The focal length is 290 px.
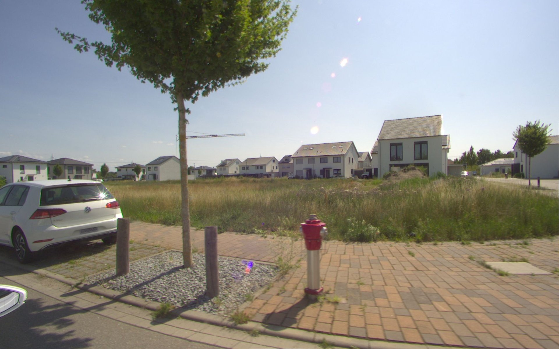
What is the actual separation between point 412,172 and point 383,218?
27264mm

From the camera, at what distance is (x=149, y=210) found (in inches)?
390

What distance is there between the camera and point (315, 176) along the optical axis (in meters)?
71.5

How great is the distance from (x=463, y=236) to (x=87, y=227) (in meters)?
7.64

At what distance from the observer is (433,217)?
6.76 metres

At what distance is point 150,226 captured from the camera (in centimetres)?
835

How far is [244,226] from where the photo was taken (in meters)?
7.50

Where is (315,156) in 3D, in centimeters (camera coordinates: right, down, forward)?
(889, -571, 7141)

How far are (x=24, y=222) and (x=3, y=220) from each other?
988 millimetres

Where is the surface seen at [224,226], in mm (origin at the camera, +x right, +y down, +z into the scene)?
(-1465, 1189, 7560)

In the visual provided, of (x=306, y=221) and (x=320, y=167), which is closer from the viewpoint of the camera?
(x=306, y=221)

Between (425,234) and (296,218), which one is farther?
(296,218)

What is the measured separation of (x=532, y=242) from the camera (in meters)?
5.73

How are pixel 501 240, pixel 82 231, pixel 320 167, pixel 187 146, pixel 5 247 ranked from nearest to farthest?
pixel 187 146 < pixel 82 231 < pixel 501 240 < pixel 5 247 < pixel 320 167

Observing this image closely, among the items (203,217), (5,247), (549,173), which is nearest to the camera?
(5,247)

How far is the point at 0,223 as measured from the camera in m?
5.69

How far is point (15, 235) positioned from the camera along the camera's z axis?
5451mm

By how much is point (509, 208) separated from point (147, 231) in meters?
9.29

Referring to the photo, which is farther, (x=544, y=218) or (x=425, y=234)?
(x=544, y=218)

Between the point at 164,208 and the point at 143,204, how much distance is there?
3.34 feet

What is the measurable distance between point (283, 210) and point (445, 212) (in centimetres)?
424

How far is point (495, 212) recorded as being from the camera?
23.5 ft

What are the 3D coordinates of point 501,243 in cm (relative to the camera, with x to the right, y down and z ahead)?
(449, 124, 578)
